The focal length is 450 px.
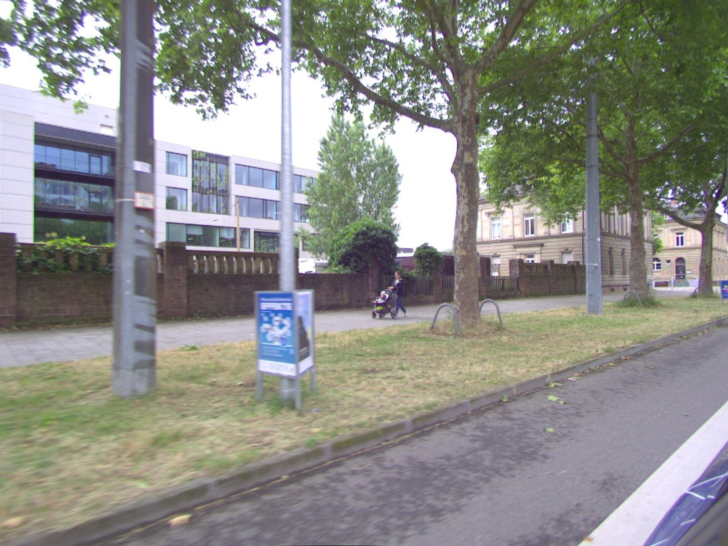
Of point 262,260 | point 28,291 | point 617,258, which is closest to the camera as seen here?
point 28,291

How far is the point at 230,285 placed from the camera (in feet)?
52.8

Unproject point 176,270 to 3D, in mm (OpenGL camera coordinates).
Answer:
(-6234, 78, -14644)

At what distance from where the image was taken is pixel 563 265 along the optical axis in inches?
1410

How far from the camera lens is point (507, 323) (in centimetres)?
1289

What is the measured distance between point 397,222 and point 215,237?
24.7 meters

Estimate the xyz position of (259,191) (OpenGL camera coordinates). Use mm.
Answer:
(-13165, 9908, -55945)

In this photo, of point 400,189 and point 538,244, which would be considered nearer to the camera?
point 400,189

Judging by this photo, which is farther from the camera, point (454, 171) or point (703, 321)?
point (703, 321)

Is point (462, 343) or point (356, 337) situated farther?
point (356, 337)

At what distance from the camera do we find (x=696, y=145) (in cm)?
2339

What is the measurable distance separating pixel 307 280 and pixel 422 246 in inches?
314

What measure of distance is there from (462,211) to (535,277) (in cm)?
2341

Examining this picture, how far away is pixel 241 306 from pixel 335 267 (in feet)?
16.8

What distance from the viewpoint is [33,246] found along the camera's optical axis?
1206cm

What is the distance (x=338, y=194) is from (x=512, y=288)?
14989 millimetres

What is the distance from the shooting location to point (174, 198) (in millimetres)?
50369

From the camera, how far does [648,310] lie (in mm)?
18397

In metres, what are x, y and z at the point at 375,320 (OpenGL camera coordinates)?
(0.33, -1.46, -14.57)

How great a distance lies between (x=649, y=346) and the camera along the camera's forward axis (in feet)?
30.8

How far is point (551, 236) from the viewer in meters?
44.2

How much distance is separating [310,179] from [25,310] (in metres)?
27.9

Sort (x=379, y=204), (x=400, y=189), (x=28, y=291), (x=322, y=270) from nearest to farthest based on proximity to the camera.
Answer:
1. (x=28, y=291)
2. (x=322, y=270)
3. (x=379, y=204)
4. (x=400, y=189)
